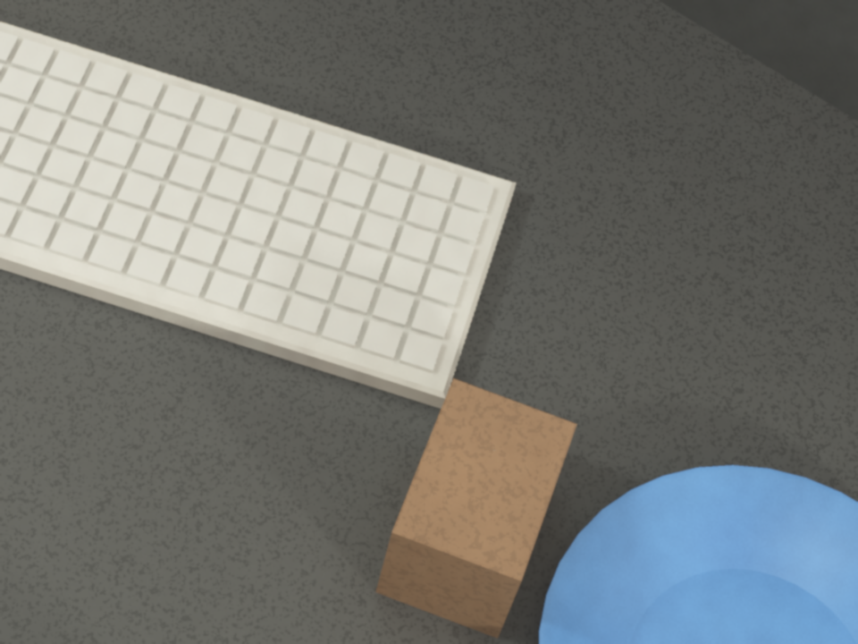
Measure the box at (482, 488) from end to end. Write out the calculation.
True span ≈ 9.9 cm
Edges: (435, 613), (515, 401)
Span in pixels = sqrt((515 - 435)^2 + (613 - 401)^2) = 227 px
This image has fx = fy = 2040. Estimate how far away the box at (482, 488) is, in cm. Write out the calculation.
Depth = focal length * true span / span in pixels = 2040 * 9.9 / 227 = 89.0 cm
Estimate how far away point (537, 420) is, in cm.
88.0
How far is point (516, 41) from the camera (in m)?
1.07
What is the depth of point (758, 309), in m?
1.00
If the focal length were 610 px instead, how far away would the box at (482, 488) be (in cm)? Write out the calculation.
Depth = focal length * true span / span in pixels = 610 * 9.9 / 227 = 26.6 cm
